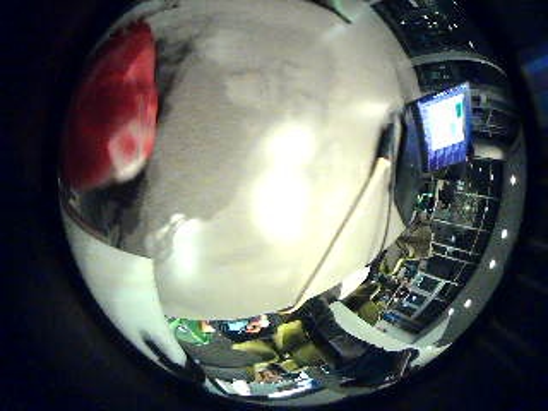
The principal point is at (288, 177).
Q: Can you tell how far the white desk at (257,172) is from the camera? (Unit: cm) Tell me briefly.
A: The depth is 8.5 cm.
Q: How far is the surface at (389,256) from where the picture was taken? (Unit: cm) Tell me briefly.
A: Roughly 190.7 cm from the viewpoint.
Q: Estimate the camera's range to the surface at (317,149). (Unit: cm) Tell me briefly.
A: The depth is 10.8 cm.
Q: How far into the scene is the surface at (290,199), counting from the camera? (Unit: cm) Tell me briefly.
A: Around 9.9 cm.
